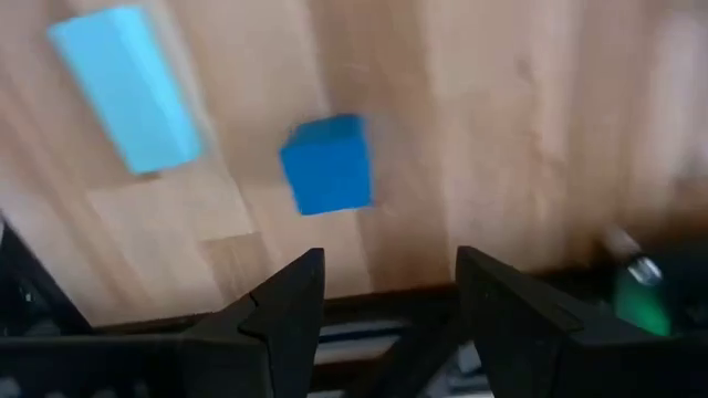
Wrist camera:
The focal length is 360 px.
- Suppose the camera faces due south. Is the block at (104, 42) on the west or east side of the small blue cube at (323, 153)? Return JSON.
- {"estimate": "east"}
- Suppose someone exchanges the positions of the block at (104, 42) and the small blue cube at (323, 153); where would the block at (104, 42) sit relative to the small blue cube at (323, 153) in the photo, right or left? Return JSON.
- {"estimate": "right"}
- Counting pixel rows from the top of the image, which of the block at (104, 42) or the small blue cube at (323, 153) has the higher row index? Return JSON.
- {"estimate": "the small blue cube"}
